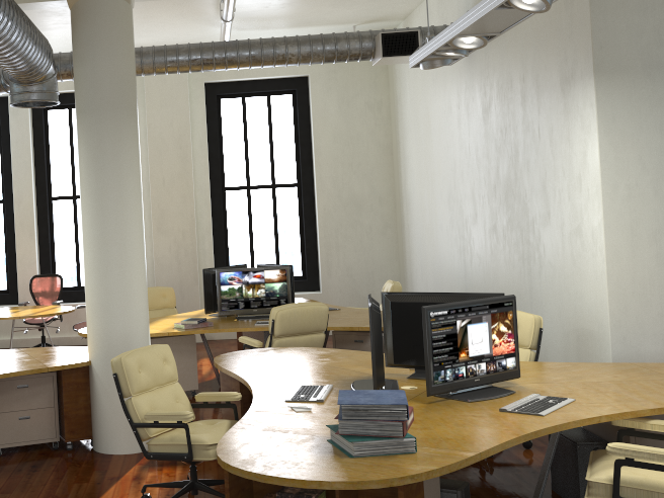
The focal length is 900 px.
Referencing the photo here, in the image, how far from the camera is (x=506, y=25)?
561 cm

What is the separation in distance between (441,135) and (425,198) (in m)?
1.20

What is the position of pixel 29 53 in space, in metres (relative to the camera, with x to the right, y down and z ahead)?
(-2.63, -1.74, 7.57)

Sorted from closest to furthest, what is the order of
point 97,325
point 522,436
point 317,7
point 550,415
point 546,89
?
point 522,436 → point 550,415 → point 97,325 → point 546,89 → point 317,7

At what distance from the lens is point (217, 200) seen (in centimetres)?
1389

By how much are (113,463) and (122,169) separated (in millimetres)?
2307

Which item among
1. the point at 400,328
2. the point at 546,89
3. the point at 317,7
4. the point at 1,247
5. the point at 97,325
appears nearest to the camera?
the point at 400,328

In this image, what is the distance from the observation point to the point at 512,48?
28.9ft

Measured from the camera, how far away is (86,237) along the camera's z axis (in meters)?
7.08

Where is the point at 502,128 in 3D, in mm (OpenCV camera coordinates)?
(1584, -1171, 9230)

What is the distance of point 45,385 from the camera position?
281 inches

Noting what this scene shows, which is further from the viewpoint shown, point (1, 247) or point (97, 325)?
point (1, 247)

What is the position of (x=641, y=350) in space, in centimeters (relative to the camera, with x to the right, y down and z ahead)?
(218, 73, 732)

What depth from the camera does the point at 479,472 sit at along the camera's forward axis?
22.0ft

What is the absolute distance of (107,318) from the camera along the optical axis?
7030 mm

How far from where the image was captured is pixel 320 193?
13.9 metres

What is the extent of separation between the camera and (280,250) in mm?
21888

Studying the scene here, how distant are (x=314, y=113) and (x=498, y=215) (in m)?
5.02

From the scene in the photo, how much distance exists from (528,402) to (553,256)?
3064 mm

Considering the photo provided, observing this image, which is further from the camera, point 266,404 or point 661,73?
point 661,73

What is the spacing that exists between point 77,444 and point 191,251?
6274 mm

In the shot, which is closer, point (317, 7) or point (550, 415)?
point (550, 415)

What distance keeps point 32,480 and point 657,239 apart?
16.1ft
